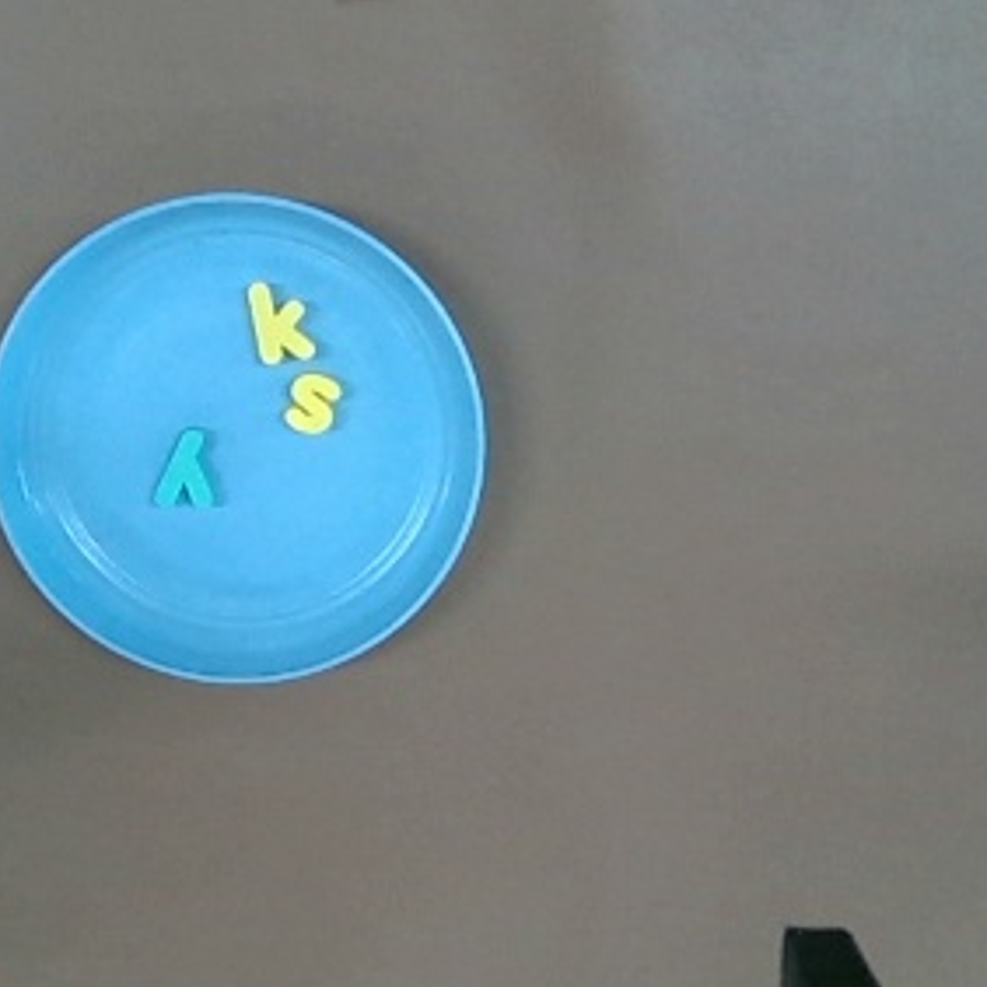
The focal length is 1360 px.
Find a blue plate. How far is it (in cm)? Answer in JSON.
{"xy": [232, 484], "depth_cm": 56.0}
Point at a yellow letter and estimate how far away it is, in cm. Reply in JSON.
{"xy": [316, 393], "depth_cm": 55.3}
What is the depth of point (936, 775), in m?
0.611
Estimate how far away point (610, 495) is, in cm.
57.8
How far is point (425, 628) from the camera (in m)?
0.583
